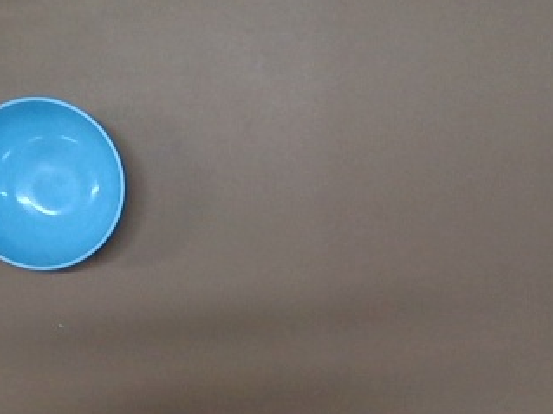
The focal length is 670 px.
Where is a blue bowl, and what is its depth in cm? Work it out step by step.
Position in the image: (37, 163)
Opposite edges: (39, 97), (39, 269)
Size in pixels = 269 - 97 = 172 px
Physical size ≈ 13.7 cm
Depth = focal length * physical size / size in pixels = 670 * 13.7 / 172 = 53.4 cm
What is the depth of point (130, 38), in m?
0.554
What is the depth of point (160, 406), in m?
0.610
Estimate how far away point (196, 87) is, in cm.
56.1
